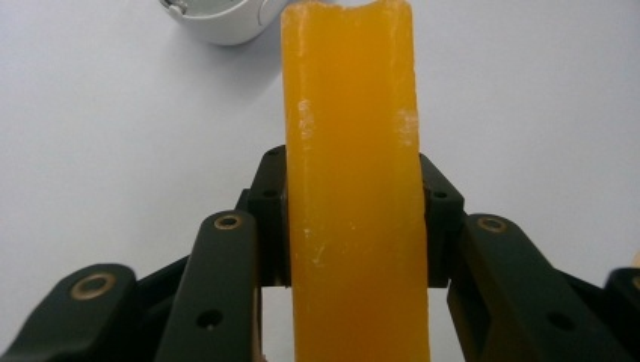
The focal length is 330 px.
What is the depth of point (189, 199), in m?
0.22
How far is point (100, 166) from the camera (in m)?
0.23
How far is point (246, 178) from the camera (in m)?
0.22
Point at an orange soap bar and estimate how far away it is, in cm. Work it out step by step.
Location: (356, 202)
Endpoints: (288, 185), (420, 179)
Apparent size = sqrt((420 - 288)^2 + (185 - 179)^2) = 132 px
Physical size: about 3.2 cm
Depth = focal length * physical size / apparent size = 330 * 3.2 / 132 = 8.0 cm
